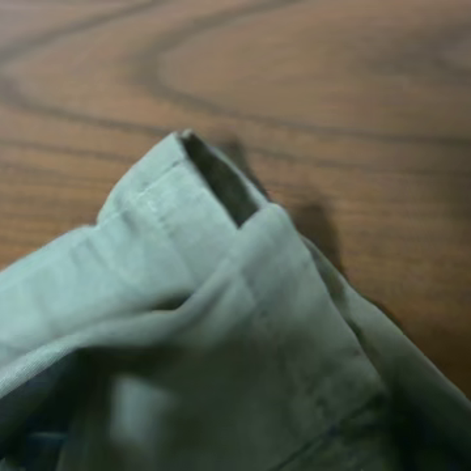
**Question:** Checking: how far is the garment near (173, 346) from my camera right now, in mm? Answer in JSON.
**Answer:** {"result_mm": 118}

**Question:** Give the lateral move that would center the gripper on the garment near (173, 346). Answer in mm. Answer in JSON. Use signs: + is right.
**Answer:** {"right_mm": -16}

